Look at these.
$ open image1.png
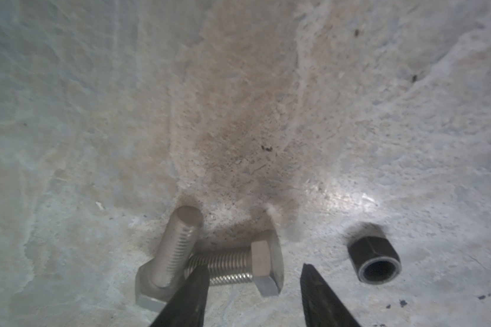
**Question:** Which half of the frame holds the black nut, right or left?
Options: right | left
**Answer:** right

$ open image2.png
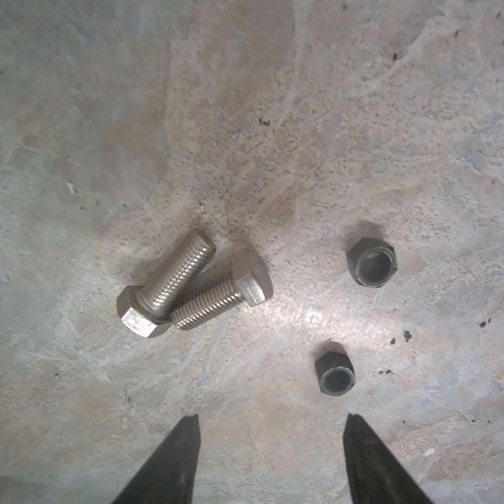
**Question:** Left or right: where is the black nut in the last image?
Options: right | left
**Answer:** right

